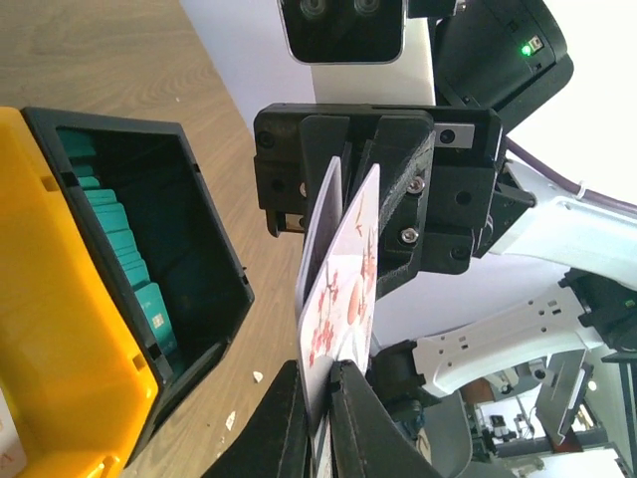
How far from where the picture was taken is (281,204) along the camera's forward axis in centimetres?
17.7

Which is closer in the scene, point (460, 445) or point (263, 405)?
point (263, 405)

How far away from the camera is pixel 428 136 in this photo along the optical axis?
13.3 cm

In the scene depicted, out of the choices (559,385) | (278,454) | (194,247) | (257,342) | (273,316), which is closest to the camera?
(278,454)

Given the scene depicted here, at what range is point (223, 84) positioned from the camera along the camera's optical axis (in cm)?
58.2

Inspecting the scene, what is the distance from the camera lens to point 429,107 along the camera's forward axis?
0.158 metres

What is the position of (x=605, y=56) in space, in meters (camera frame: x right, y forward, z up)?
(0.403, 0.540, 0.261)

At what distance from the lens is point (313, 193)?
0.124m

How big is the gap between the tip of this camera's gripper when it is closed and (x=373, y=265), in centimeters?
3.7

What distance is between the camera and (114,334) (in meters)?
0.174

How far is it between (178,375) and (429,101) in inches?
8.59

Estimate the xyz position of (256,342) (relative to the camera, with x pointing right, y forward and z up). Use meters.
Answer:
(-0.067, 0.432, -0.109)

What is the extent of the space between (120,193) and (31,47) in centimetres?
12.0

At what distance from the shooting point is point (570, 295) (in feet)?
1.333

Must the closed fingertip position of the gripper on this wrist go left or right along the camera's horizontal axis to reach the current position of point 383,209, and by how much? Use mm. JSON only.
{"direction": "right", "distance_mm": 19}

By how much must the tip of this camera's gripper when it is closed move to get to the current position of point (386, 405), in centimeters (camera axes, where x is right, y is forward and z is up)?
(8.8, 39.8, -17.2)

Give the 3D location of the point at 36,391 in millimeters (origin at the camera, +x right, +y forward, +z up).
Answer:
(-137, 189, -73)

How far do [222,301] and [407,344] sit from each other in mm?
302

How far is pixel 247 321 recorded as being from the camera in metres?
0.429

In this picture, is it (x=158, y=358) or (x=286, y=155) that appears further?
(x=158, y=358)

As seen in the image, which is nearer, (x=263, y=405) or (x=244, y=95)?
(x=263, y=405)

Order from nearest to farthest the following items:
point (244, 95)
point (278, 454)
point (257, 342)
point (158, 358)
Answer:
point (278, 454), point (158, 358), point (257, 342), point (244, 95)

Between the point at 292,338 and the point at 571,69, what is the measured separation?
1.370 feet

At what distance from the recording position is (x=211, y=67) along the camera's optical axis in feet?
1.848

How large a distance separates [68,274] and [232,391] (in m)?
0.234

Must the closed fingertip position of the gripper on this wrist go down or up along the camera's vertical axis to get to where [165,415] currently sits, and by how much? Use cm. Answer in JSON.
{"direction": "down", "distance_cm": 7.1}

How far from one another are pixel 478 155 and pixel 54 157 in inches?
7.15
